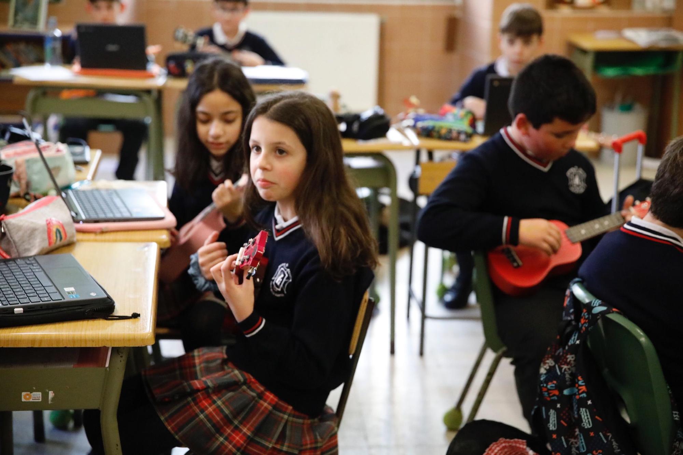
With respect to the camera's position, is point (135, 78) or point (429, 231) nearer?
point (429, 231)

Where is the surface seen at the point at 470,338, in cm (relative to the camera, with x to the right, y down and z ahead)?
(50, 43, 294)

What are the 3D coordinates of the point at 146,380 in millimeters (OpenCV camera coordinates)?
(-399, 314, 1545)

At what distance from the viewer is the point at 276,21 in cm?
576

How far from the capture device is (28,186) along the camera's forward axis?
74.8 inches

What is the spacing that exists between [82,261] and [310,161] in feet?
1.66

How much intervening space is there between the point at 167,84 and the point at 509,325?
7.41 ft

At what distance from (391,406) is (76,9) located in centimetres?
408

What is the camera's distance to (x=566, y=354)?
1.54m

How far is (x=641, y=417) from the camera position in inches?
56.2

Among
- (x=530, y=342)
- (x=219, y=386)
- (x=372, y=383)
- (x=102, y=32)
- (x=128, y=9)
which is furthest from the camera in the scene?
(x=128, y=9)

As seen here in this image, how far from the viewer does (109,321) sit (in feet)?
4.12

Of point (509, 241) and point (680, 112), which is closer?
point (509, 241)

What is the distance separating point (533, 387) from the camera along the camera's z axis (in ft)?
6.12

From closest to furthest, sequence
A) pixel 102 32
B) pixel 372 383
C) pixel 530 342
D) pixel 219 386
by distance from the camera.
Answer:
pixel 219 386 < pixel 530 342 < pixel 372 383 < pixel 102 32

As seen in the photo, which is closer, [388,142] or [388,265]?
[388,142]

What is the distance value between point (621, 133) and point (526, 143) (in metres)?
3.84

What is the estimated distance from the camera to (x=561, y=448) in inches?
58.7

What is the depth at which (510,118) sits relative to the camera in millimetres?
2883

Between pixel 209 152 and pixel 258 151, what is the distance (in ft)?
2.05

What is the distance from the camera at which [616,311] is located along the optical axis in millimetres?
1412

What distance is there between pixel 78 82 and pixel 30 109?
268mm

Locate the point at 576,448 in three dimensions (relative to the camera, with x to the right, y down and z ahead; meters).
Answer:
(0.46, 0.43, 1.47)
